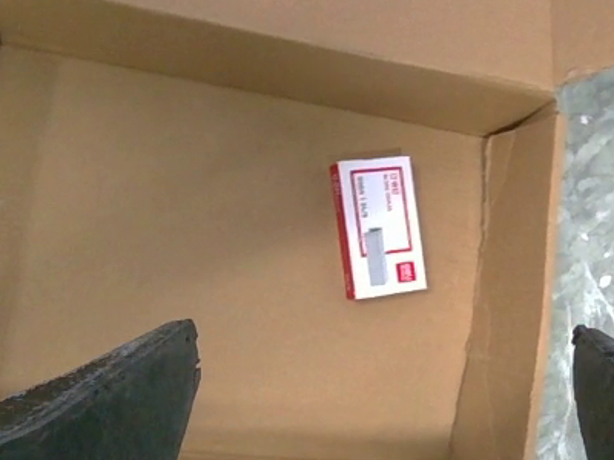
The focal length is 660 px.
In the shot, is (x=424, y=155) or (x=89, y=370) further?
(x=424, y=155)

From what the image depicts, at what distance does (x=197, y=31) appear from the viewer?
289 mm

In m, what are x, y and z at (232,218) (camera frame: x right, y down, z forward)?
(-0.035, -0.005, 0.332)

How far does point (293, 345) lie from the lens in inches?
13.03

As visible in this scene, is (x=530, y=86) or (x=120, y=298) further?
(x=120, y=298)

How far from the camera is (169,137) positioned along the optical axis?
0.331 meters

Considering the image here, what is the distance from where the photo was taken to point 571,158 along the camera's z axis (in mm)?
365

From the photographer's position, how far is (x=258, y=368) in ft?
1.074

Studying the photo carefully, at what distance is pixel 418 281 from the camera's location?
0.328 metres

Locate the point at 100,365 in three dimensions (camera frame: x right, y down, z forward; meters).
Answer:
(-0.035, 0.023, 0.119)

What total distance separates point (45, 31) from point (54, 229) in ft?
0.281

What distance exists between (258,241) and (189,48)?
0.094 metres

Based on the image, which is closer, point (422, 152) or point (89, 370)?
point (89, 370)

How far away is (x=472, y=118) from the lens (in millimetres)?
334

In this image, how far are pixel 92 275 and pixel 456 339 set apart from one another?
0.181 m

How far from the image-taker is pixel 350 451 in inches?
13.00

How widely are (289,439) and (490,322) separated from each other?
11.6 cm
